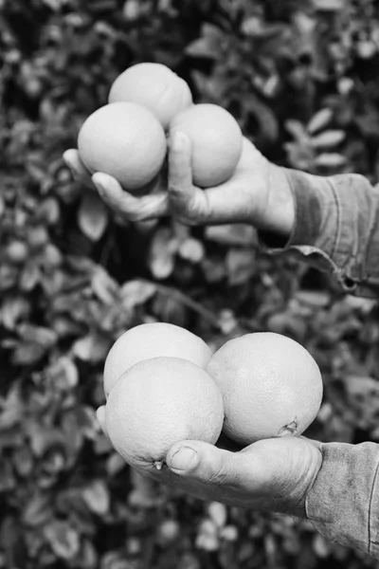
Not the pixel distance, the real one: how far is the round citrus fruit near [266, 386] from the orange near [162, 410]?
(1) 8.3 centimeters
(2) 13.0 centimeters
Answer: 1
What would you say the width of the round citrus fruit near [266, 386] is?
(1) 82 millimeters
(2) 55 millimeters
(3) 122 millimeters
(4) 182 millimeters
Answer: 1
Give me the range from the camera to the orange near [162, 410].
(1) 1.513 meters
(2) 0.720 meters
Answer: 2
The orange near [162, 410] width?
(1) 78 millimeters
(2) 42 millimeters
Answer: 1
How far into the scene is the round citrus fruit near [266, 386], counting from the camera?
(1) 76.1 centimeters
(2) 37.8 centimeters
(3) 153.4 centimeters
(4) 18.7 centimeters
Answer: 1
